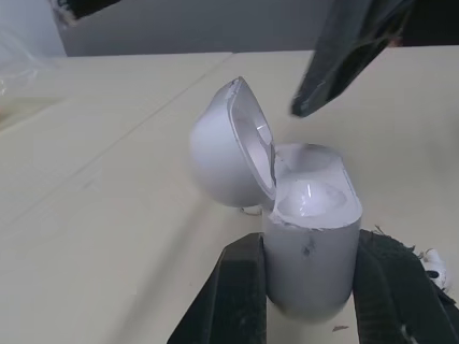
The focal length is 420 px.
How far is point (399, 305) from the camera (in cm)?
6.6
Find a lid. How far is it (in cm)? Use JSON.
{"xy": [232, 148], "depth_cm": 8.2}
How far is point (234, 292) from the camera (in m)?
0.070
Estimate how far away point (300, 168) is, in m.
0.095
